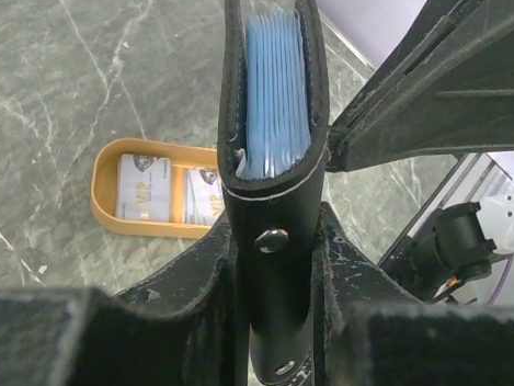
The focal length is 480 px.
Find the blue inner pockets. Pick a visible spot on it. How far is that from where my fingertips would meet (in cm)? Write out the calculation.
Where the fingertips would meet: pixel (288, 205), depth ≈ 14.9 cm
Blue inner pockets: pixel (274, 92), depth ≈ 10.1 cm
Ahead = object depth - fingertip depth = 10.1 - 14.9 = -4.8 cm
Right of the fingertips ≈ -0.1 cm
Down from the fingertips ≈ -3.0 cm
Straight-line distance = √(ahead² + right² + down²) = √((-4.8)² + (-0.1)² + (-3.0)²) = 5.7 cm
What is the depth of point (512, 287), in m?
0.722
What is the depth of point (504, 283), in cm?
72.0
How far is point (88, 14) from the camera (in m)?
0.642
